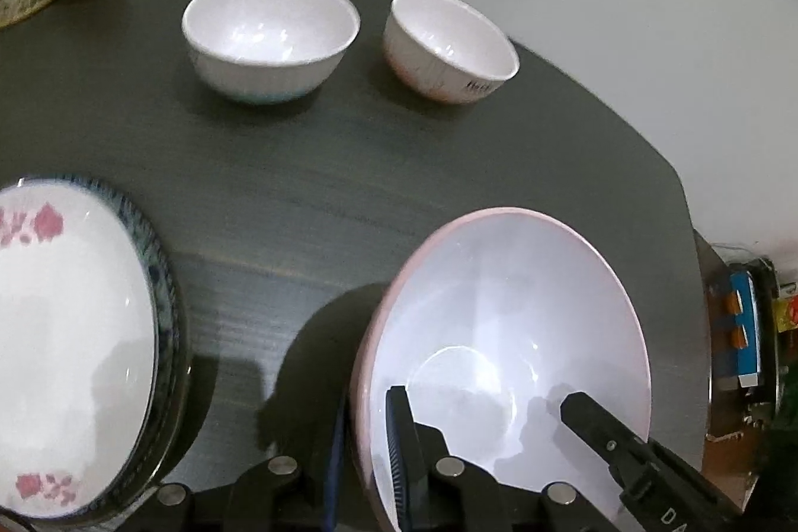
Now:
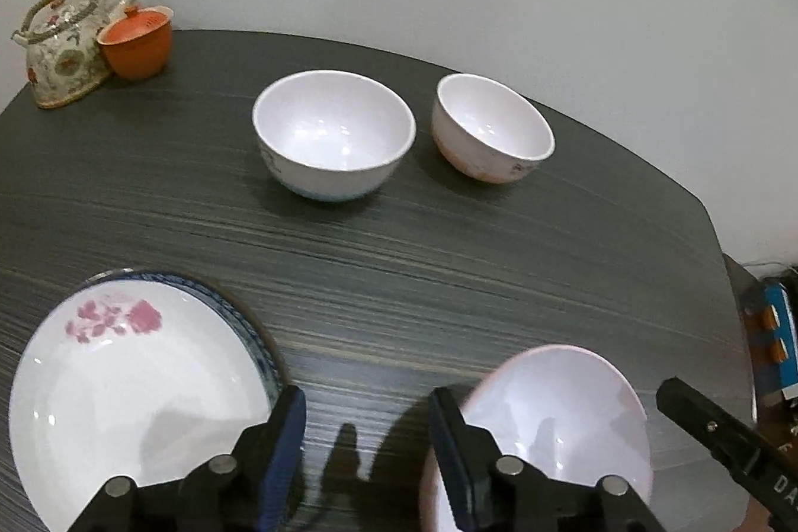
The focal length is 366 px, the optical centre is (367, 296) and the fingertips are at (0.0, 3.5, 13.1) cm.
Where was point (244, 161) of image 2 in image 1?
[181, 66]
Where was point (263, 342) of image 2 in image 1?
[162, 248]
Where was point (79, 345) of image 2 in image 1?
out of view
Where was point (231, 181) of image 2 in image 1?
[166, 86]
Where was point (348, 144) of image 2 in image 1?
[286, 48]
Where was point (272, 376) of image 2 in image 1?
[165, 282]
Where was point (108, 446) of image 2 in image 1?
[8, 369]
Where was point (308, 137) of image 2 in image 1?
[245, 41]
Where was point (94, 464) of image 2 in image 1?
out of view
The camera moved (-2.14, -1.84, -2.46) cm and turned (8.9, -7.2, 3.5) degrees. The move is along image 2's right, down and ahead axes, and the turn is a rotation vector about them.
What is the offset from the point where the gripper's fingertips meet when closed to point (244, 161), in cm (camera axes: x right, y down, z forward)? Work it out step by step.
Match in image 1: (181, 66)
Lens distortion: too large to triangulate
Depth ≈ 27.0 cm
Right of the camera ≈ -9.9 cm
Down from the camera ≈ -10.9 cm
Offset = (right, down, depth) − fingertips = (-9.9, -10.9, 27.0) − (0.0, 3.5, 13.1) = (-9.9, -14.4, 13.9) cm
If I closed now, would that point be between the fingertips? no
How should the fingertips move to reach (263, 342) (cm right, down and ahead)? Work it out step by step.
Match in image 1: (162, 248)
Lens distortion: too large to triangulate
Depth ≈ 19.3 cm
Right of the camera ≈ -5.7 cm
Down from the camera ≈ 2.5 cm
Offset = (right, down, depth) − fingertips = (-5.7, 2.5, 19.3) − (0.0, 3.5, 13.1) = (-5.7, -1.0, 6.2) cm
If I closed now, would that point be between the fingertips? no
